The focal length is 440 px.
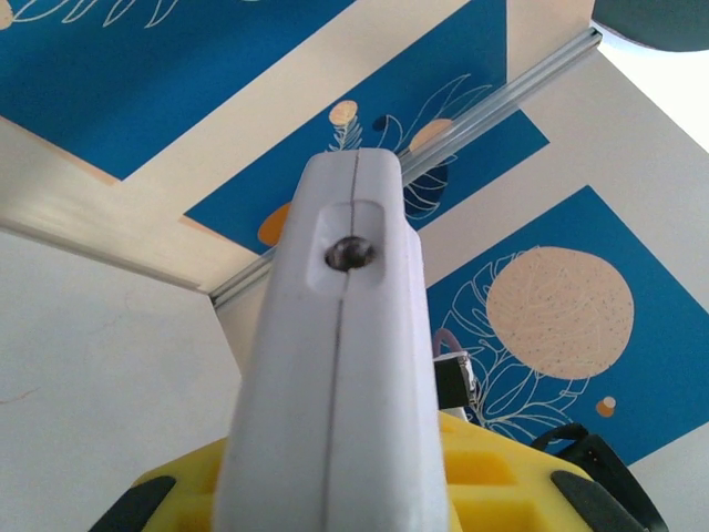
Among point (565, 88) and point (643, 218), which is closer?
point (643, 218)

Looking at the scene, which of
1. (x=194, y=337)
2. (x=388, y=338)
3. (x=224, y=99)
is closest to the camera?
(x=388, y=338)

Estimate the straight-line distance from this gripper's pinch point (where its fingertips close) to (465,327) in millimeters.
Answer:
754

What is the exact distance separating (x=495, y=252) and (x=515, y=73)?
1.190 feet

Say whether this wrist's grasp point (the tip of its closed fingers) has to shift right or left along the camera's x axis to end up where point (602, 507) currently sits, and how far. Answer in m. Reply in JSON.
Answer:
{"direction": "right", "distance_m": 0.030}

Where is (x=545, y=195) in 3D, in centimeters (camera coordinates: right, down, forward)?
(36.3, -13.3, 82.8)

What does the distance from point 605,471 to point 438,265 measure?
64.0cm

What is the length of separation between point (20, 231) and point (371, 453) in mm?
706

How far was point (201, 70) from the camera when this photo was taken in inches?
20.74

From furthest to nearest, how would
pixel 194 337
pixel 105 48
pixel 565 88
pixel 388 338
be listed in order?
pixel 565 88 → pixel 194 337 → pixel 105 48 → pixel 388 338

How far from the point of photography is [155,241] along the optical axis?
2.402 feet

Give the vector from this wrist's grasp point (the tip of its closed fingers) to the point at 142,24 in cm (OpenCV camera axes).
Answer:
(-22.5, -28.8, 36.0)

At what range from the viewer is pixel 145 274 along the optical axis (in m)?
0.790

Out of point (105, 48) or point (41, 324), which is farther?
point (41, 324)

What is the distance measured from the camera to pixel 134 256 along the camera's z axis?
29.02 inches

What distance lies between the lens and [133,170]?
59.5cm

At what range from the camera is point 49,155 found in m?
0.516

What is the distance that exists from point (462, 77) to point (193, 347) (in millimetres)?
679

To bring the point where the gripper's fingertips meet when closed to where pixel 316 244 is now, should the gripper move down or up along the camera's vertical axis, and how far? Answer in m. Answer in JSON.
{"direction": "up", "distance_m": 0.038}

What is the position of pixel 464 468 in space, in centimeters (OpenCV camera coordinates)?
(1.8, 3.3, 7.1)

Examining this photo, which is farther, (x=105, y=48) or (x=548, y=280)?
(x=548, y=280)

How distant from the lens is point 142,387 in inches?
23.12

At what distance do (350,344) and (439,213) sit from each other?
0.864 m

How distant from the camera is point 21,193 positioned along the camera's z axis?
537 mm

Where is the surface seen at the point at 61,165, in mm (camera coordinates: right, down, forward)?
(-364, -124, 535)

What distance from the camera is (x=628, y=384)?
701 mm

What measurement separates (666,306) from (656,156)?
0.274 metres
